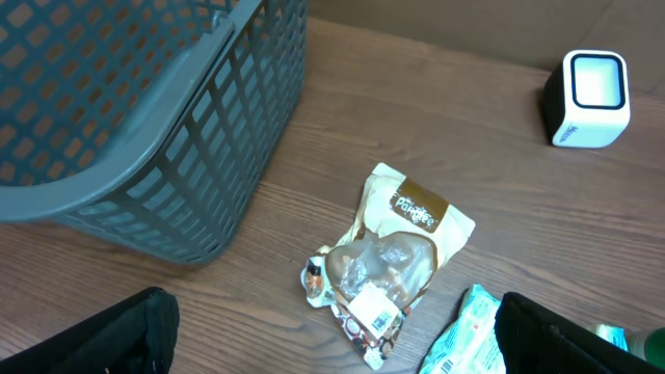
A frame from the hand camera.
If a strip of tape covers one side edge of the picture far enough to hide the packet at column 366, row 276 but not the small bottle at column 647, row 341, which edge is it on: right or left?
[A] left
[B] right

[A]

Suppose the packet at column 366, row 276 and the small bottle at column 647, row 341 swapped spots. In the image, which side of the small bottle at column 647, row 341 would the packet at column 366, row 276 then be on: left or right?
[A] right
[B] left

[A]

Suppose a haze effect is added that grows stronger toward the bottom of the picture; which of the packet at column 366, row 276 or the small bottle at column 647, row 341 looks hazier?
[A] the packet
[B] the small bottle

[B]

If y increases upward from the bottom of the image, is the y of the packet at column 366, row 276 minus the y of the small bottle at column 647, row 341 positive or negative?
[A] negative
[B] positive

[B]

